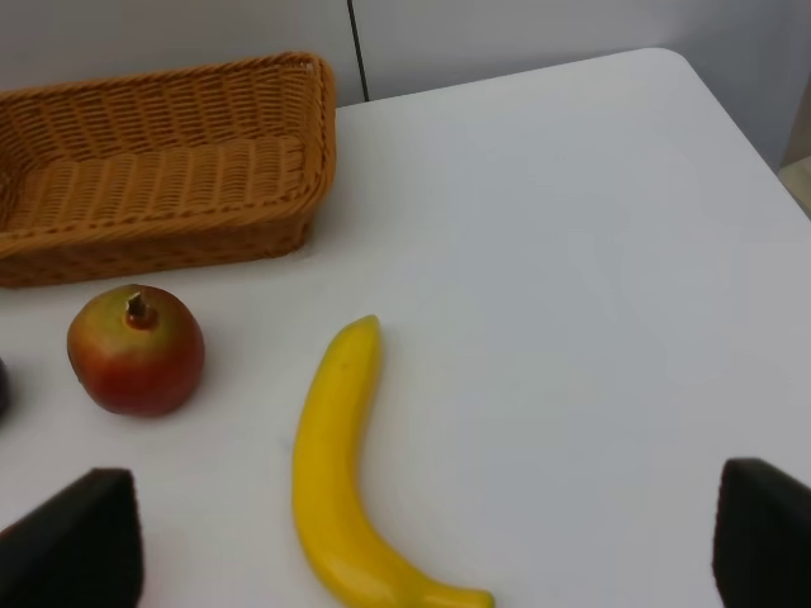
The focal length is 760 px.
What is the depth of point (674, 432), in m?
0.410
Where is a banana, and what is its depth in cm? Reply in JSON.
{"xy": [364, 573], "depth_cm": 35.3}
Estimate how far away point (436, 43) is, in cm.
63.6
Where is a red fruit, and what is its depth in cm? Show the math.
Position in the image: (136, 348)
Opposite edges: (135, 285), (135, 414)
Apparent size = 414 − 285 = 129 px
True size ≈ 7.2 cm
Depth = focal length × true size ÷ apparent size = 760 × 7.2 ÷ 129 = 42.4 cm
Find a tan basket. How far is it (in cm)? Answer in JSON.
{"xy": [198, 165], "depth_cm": 62.1}
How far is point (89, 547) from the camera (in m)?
0.102
